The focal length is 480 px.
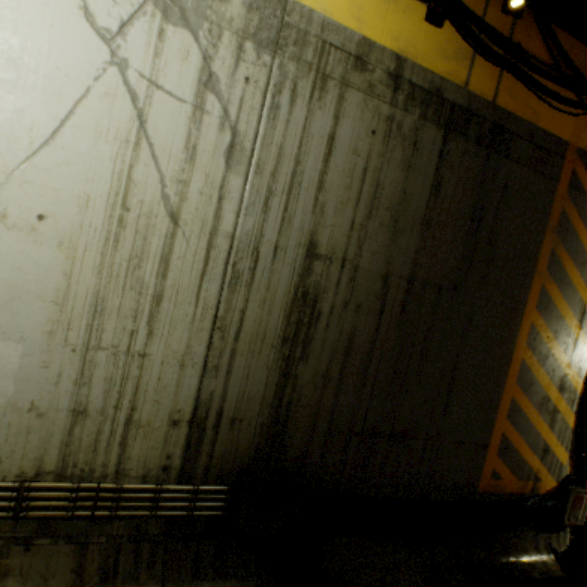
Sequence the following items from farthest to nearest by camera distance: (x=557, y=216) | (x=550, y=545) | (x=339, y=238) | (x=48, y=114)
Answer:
(x=550, y=545)
(x=557, y=216)
(x=339, y=238)
(x=48, y=114)

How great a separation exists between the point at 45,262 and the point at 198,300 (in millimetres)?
1260

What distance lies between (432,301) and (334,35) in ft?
9.39

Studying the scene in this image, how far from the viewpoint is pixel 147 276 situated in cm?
392

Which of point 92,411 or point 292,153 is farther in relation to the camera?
point 292,153

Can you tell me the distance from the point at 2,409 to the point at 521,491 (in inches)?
250

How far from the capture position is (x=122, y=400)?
3953mm

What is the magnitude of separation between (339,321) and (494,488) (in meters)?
3.40

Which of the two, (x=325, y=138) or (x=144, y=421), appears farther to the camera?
(x=325, y=138)

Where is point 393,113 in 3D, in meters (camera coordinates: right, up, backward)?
(0.96, 1.77, -4.85)

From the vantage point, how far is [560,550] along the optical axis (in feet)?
23.0

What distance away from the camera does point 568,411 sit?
6.80m

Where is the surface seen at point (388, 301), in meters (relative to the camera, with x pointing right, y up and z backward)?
(0.98, -0.09, -5.13)

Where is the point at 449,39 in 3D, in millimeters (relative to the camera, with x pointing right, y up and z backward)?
(1567, 2569, -5060)

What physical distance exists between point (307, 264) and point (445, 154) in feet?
6.47

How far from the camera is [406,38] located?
15.8 ft

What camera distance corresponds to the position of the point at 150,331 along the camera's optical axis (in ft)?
13.1

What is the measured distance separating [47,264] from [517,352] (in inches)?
214

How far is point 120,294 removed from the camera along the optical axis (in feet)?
12.6

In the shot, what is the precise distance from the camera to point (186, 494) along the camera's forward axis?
4.31m

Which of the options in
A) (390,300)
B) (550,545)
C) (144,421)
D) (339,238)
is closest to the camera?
(144,421)

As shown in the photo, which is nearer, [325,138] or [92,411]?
[92,411]

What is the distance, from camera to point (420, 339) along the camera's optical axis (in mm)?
5402
